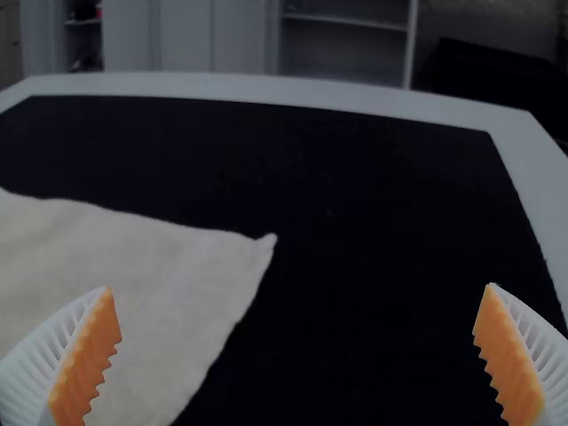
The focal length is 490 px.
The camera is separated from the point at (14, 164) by 0.62 m.
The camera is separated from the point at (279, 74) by 3.59 m.
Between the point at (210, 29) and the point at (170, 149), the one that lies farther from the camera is the point at (210, 29).
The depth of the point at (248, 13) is 3.29 m.
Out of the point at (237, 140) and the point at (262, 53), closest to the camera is the point at (237, 140).
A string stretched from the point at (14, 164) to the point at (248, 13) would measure 3.03 m.
